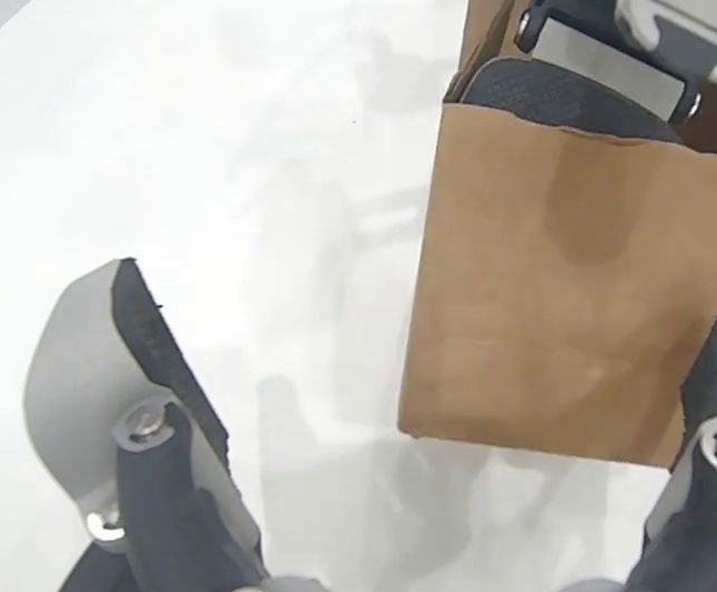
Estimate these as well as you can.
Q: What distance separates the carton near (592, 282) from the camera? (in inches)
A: Close to 4.3 in.
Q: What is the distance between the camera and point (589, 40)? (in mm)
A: Depth: 118 mm.
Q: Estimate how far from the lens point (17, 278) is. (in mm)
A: Roughly 225 mm from the viewpoint.
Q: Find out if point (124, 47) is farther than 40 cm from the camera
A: No.
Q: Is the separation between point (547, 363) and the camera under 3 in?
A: No.
